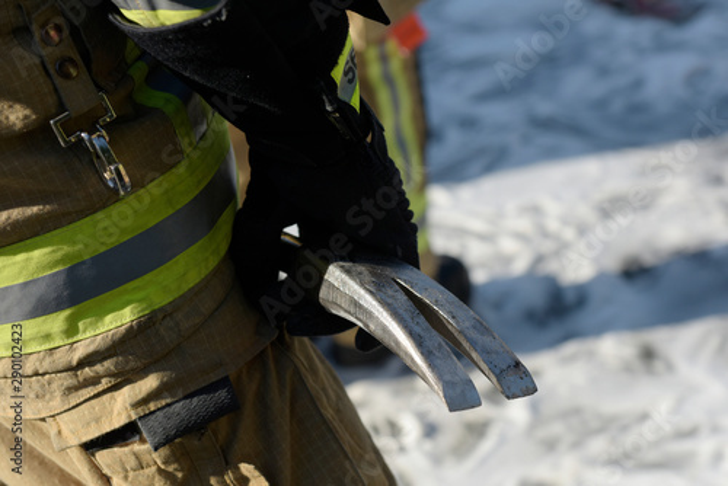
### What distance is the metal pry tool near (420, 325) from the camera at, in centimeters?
Its depth is about 92.3 cm.

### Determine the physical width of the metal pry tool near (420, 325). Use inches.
Probably around 2.2 in.

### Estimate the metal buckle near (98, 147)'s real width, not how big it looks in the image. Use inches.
Looks like 1.5 in.

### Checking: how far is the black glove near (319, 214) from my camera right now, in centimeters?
About 96.5 cm.

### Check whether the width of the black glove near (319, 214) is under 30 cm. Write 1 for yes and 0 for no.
1

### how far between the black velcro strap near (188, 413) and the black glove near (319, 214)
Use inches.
About 6.6 in apart.

